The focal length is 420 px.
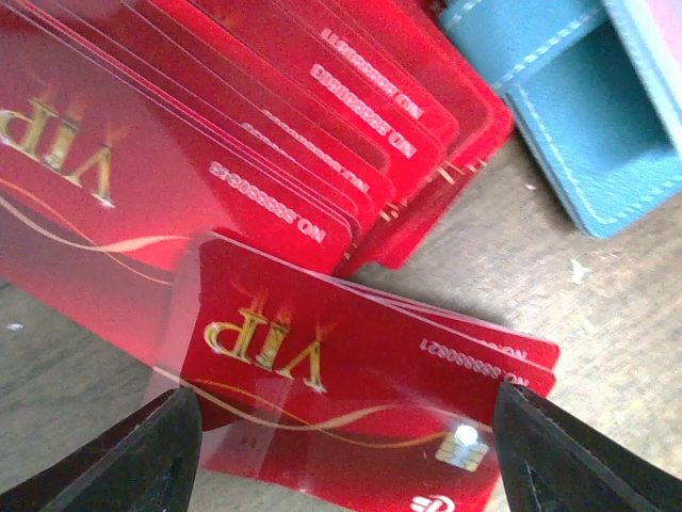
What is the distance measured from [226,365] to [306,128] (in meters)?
0.054

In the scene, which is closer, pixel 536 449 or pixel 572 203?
pixel 536 449

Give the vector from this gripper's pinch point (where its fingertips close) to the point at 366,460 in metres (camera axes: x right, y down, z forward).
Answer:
(0.004, 0.013, 0.003)

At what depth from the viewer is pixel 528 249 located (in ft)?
0.347

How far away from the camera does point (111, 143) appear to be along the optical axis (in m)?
0.087

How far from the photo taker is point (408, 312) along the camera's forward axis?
0.089 metres

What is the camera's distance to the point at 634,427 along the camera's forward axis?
0.110m

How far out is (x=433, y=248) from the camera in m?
0.104

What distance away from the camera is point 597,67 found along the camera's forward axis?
0.092 m

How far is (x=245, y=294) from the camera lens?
8.8 centimetres

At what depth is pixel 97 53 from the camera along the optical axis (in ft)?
0.280

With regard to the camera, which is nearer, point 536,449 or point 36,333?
point 536,449

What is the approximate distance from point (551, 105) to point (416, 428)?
8.0cm

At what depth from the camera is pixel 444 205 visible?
101mm

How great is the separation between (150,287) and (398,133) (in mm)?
63

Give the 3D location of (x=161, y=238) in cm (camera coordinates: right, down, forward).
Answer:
(-3.9, -0.5, 8.9)

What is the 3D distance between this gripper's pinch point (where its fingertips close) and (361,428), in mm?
5

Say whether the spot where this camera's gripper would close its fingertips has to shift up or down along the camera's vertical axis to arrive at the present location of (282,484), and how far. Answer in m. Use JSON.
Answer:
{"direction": "down", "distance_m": 0.020}

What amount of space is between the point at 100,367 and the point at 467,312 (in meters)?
0.091

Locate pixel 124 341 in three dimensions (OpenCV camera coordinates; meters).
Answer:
(-0.050, 0.019, 0.094)

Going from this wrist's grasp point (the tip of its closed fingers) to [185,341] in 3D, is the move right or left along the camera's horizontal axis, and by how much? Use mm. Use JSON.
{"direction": "left", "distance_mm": 36}

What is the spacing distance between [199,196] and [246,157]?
0.51 inches

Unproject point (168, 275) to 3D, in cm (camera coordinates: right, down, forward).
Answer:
(-3.8, 0.3, 9.0)

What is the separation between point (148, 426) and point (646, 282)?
121mm
